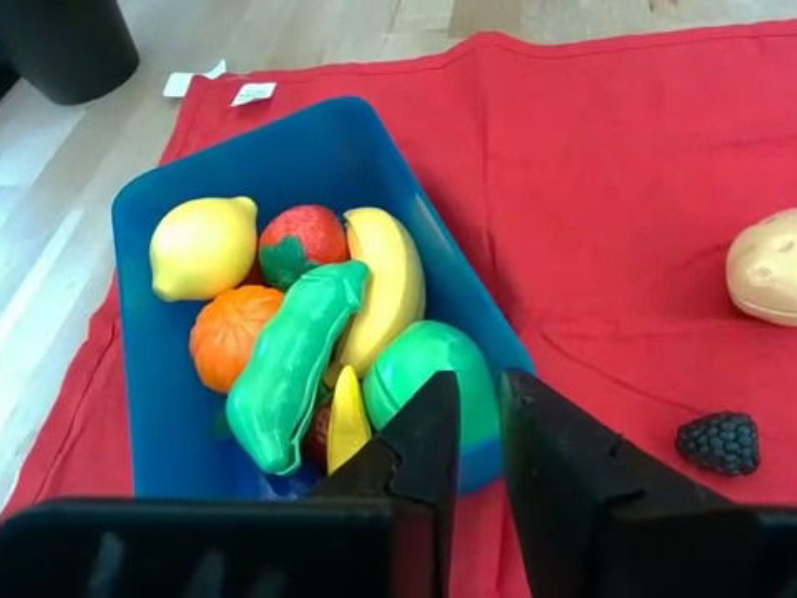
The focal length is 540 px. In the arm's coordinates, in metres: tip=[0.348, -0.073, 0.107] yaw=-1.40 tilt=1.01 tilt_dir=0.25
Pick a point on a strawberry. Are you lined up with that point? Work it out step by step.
Strawberry: pixel (303, 245)
Where the gripper would land if lowered vertically: (485, 540)
Gap right in the picture ≈ -0.072 m
Gap up in the picture ≈ 0.118 m
Picture right, in the arm's axes = (cos(yaw), sin(yaw)) = (cos(-1.40), sin(-1.40)) = (0.170, -0.985)
Picture up, in the arm's axes = (-sin(yaw), cos(yaw)) = (0.985, 0.170)
Move = gap right × picture right + gap up × picture up = -0.072 × (0.170, -0.985) + 0.118 × (0.985, 0.170) = (0.104, 0.091) m
Target = tip + move = (0.348, -0.073) + (0.104, 0.091) = (0.452, 0.018) m
Length of the move = √(0.104² + 0.091²) = 0.138 m
Lined up (within 0.02 m)? 0.138 ≥ 0.02, so no
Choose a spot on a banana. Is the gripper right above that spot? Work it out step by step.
Banana: pixel (386, 286)
Where the gripper would land if lowered vertically: (485, 540)
Gap right in the picture ≈ -0.034 m
Gap up in the picture ≈ 0.095 m
Picture right, in the arm's axes = (cos(yaw), sin(yaw)) = (cos(-1.40), sin(-1.40)) = (0.170, -0.985)
Picture up, in the arm's axes = (-sin(yaw), cos(yaw)) = (0.985, 0.170)
Move = gap right × picture right + gap up × picture up = -0.034 × (0.170, -0.985) + 0.095 × (0.985, 0.170) = (0.088, 0.050) m
Target = tip + move = (0.348, -0.073) + (0.088, 0.050) = (0.436, -0.023) m
Length of the move = √(0.088² + 0.050²) = 0.101 m
Lined up (within 0.02 m)? 0.101 ≥ 0.02, so no
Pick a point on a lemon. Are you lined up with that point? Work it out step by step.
Lemon: pixel (203, 246)
Where the gripper would land if lowered vertically: (485, 540)
Gap right in the picture ≈ -0.113 m
Gap up in the picture ≈ 0.111 m
Picture right, in the arm's axes = (cos(yaw), sin(yaw)) = (cos(-1.40), sin(-1.40)) = (0.170, -0.985)
Picture up, in the arm's axes = (-sin(yaw), cos(yaw)) = (0.985, 0.170)
Move = gap right × picture right + gap up × picture up = -0.113 × (0.170, -0.985) + 0.111 × (0.985, 0.170) = (0.090, 0.130) m
Target = tip + move = (0.348, -0.073) + (0.090, 0.130) = (0.438, 0.057) m
Length of the move = √(0.090² + 0.130²) = 0.158 m
Lined up (within 0.02 m)? 0.158 ≥ 0.02, so no
